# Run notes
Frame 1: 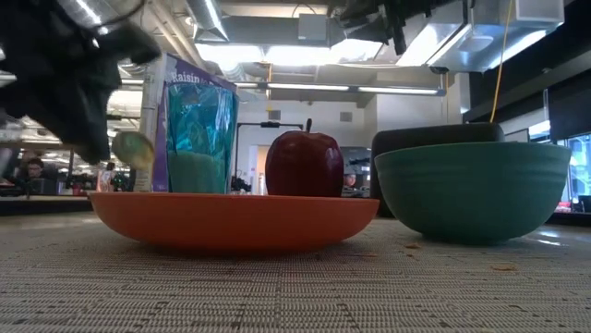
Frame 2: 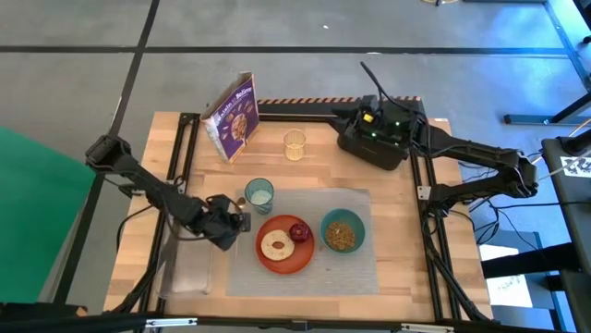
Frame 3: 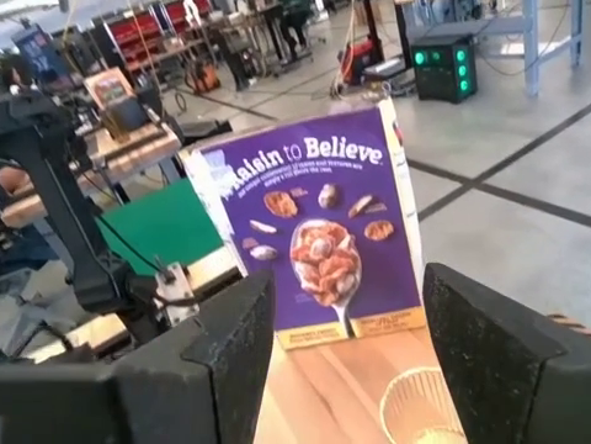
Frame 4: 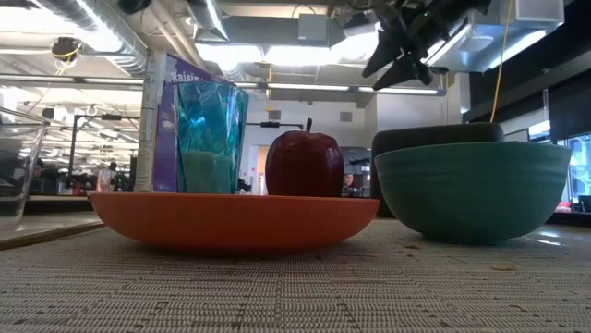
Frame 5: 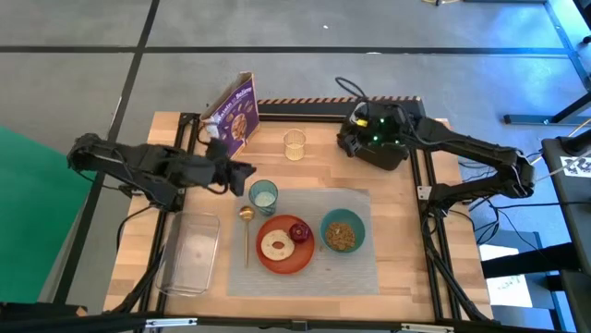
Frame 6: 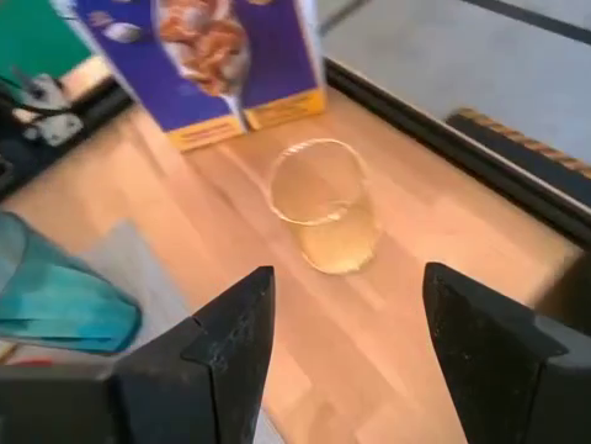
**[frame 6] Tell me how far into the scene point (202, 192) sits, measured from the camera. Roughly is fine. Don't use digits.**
forty-seven centimetres

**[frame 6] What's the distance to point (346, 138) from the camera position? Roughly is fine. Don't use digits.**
forty-five centimetres

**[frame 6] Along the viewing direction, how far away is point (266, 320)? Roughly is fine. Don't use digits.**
nine centimetres

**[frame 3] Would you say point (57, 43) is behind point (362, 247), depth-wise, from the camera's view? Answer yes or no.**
yes

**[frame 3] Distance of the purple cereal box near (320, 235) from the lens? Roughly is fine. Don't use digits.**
forty-six centimetres

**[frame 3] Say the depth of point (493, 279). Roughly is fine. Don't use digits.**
one hundred sixty-four centimetres

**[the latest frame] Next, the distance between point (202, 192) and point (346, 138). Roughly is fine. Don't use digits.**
eighteen centimetres

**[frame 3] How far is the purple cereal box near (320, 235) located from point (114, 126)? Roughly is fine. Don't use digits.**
one hundred ninety centimetres

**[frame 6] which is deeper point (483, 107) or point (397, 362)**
point (483, 107)

